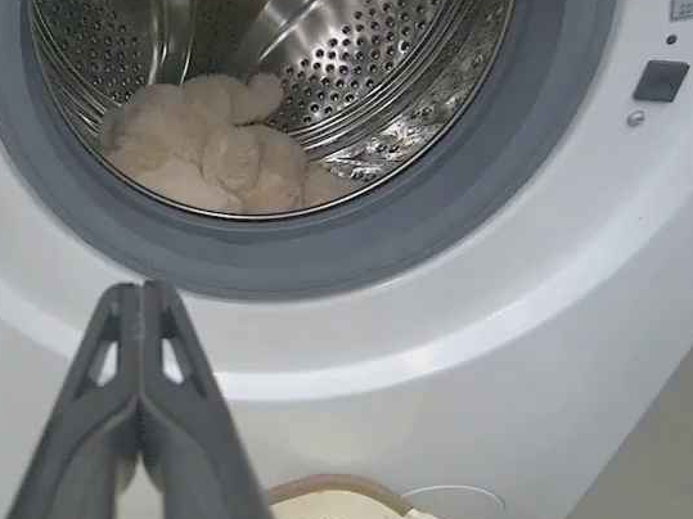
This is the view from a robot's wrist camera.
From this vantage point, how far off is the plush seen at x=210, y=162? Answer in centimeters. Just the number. 53.5
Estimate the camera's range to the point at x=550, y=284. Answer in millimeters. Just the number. 465
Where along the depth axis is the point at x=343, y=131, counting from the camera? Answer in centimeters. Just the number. 70.1
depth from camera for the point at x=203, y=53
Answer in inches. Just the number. 27.3
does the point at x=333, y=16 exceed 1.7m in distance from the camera No
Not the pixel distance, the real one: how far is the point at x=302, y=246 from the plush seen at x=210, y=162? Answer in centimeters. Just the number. 13.7
